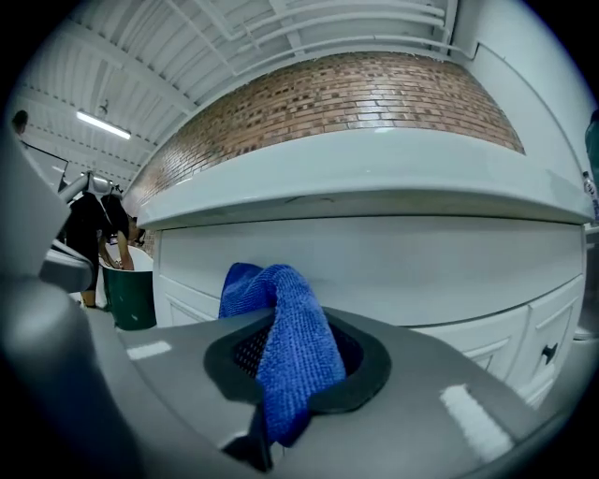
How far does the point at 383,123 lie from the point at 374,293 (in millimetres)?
848

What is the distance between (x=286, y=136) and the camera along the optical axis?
718 mm

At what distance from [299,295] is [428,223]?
11.7 centimetres

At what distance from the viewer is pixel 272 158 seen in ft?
0.318

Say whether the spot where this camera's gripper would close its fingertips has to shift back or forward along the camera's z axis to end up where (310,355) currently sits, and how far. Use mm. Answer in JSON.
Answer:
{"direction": "back", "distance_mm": 61}

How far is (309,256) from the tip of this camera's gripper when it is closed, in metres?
0.042

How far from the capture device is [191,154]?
109.5 cm

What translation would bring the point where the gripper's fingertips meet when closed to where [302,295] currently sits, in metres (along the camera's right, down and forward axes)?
(0.008, -0.020, -0.029)

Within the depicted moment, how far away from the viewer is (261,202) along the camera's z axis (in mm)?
102

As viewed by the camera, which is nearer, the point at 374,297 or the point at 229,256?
the point at 374,297

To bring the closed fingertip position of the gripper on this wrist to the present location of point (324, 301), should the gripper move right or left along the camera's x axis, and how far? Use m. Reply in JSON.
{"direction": "right", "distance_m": 0.026}

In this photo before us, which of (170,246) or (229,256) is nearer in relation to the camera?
(229,256)

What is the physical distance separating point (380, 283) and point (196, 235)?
236 millimetres

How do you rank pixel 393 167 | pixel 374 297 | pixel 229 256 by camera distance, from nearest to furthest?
pixel 393 167 → pixel 374 297 → pixel 229 256

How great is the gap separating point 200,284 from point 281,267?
14.7cm

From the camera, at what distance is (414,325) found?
0.089 m

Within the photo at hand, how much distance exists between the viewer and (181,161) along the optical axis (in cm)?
116.8

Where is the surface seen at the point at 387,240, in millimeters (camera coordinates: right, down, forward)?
(70, 3, 105)

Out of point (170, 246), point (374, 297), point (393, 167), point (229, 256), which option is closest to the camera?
point (393, 167)

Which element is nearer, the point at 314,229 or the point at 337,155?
the point at 337,155

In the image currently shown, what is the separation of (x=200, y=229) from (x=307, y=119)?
0.869m

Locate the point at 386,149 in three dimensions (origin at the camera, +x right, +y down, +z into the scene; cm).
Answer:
(5.2, -5.5, 7.2)

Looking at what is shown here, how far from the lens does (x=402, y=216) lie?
102mm

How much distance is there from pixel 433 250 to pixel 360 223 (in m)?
0.067

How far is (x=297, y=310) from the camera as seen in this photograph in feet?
0.216

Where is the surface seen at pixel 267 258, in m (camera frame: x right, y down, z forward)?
(-0.034, 0.022, 0.138)

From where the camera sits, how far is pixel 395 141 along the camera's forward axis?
0.071 metres
